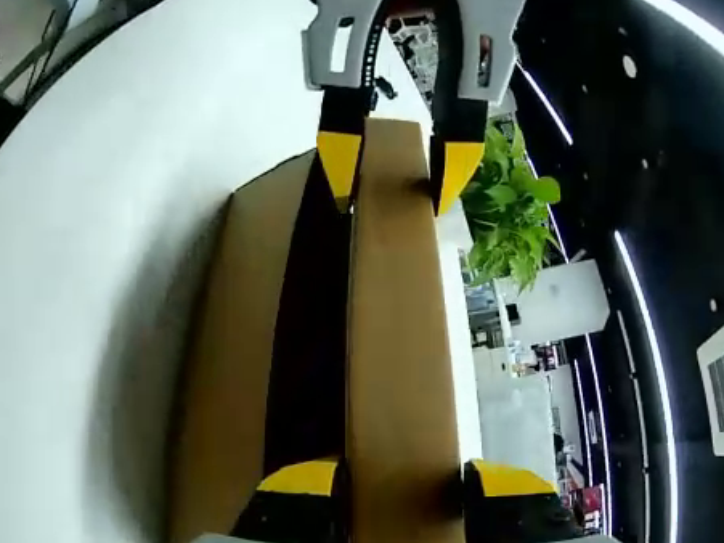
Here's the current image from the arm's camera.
Out of the point at (520, 32) and the point at (448, 61), the one further from the camera is the point at (520, 32).
The point at (520, 32) and the point at (633, 151) are 3.1 meters apart.
The point at (161, 277) sits 0.2 meters from the camera.
